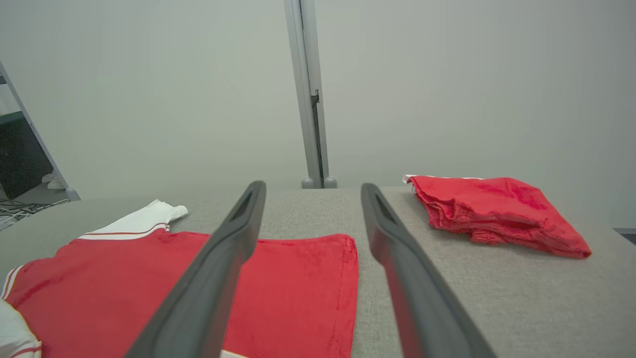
Please compare the point at x=259, y=93 and the point at x=325, y=228 and say which is nearer to the camera.
point at x=325, y=228
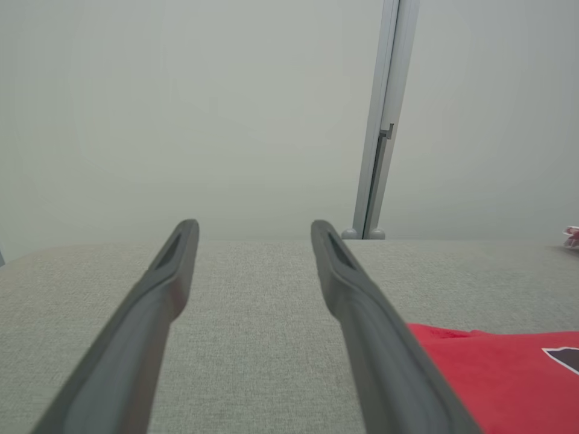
Please compare the point at x=311, y=84 and the point at x=437, y=199 and say which is nearer to the camera.
point at x=311, y=84
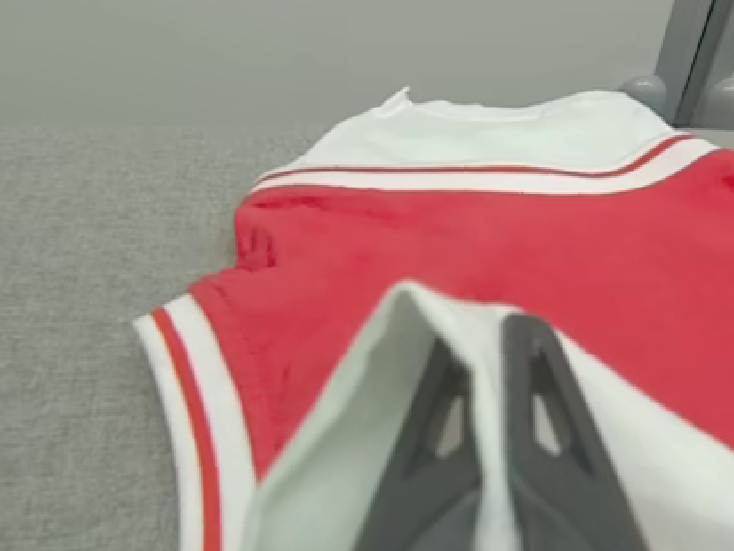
Please compare the point at x=212, y=527 and the point at x=251, y=169 and say which is nearer to the camera.
point at x=212, y=527
